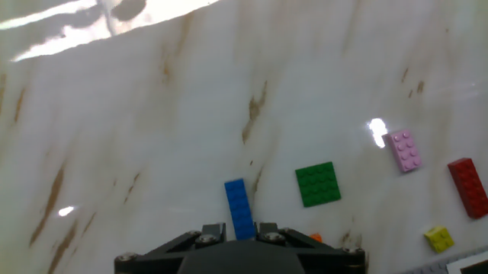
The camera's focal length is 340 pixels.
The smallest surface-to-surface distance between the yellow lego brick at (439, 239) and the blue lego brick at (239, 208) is 14.2 cm.
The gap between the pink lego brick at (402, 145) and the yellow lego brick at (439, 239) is 5.3 cm.
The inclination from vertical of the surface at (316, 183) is 89°.
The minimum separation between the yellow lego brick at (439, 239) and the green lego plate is 7.6 cm.
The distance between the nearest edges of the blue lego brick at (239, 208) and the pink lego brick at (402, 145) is 12.5 cm.
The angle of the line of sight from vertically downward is 2°.
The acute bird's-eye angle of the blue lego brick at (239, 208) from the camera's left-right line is 77°.
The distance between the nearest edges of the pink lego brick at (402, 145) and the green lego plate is 5.0 cm.
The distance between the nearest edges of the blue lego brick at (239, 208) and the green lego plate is 4.4 cm.
